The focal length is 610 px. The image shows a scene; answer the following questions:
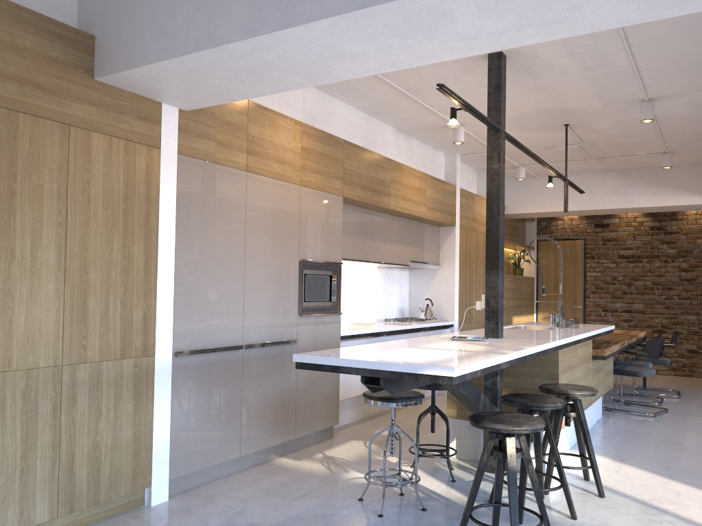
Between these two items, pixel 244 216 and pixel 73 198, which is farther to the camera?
pixel 244 216

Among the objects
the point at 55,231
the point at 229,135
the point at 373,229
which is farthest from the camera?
the point at 373,229

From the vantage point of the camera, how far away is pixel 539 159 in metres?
4.99

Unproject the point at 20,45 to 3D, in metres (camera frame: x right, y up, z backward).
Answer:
(-1.49, 1.02, -2.73)

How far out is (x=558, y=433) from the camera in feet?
12.3

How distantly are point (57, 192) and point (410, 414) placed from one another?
13.5 ft

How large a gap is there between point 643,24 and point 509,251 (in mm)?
6488

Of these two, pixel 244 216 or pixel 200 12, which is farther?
pixel 244 216

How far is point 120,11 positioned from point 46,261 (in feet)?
4.13

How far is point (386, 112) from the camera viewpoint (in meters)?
5.64

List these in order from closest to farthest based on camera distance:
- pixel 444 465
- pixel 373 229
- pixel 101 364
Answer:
pixel 101 364
pixel 444 465
pixel 373 229

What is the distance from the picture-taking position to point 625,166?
7834 mm

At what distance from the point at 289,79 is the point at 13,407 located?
1986 millimetres

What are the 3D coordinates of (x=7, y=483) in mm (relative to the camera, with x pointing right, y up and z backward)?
(-1515, -932, -2683)

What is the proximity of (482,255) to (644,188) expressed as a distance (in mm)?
2266

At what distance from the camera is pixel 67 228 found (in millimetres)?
2927

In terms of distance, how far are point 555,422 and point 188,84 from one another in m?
2.90

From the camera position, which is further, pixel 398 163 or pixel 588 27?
pixel 398 163

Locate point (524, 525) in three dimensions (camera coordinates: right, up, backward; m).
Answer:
(0.91, -1.33, -3.18)

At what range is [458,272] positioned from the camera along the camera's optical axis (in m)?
7.28

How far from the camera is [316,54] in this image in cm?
267

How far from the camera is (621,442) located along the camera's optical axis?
5.02 meters

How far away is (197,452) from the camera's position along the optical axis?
3.66 metres
